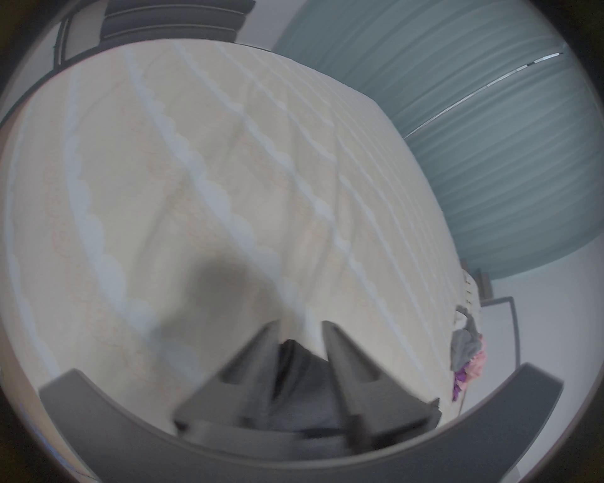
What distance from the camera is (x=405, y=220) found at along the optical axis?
0.300 meters

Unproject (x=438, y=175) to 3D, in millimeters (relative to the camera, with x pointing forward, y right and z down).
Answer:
(1042, 1125, -544)

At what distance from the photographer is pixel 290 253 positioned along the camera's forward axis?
12.2 cm

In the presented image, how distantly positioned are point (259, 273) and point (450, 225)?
1.786 m

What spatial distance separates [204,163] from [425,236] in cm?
49.4

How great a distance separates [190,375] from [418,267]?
0.369 m

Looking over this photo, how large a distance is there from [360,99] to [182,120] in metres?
0.770

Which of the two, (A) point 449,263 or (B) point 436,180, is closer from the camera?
(A) point 449,263

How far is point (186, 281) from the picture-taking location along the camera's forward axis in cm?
7.8

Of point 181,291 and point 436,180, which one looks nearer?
point 181,291

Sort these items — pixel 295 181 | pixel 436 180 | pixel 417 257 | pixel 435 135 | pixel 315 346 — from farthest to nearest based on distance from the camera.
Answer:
pixel 436 180, pixel 435 135, pixel 417 257, pixel 295 181, pixel 315 346

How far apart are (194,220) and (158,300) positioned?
51mm

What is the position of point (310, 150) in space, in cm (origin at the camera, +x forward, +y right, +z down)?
(17.9, 1.0, -10.7)

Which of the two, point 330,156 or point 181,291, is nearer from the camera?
point 181,291

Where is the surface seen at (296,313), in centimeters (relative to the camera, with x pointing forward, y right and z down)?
(11.1, -0.3, 5.2)

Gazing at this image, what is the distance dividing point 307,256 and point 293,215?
3.5 centimetres

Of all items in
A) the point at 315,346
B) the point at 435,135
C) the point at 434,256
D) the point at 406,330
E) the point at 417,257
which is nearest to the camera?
the point at 315,346

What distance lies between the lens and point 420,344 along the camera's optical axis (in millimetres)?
221

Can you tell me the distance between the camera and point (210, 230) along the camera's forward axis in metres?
0.094

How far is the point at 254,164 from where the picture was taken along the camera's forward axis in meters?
0.127

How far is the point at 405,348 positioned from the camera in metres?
0.188

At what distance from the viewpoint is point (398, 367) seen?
0.169 meters

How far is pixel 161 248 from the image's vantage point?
0.244 feet
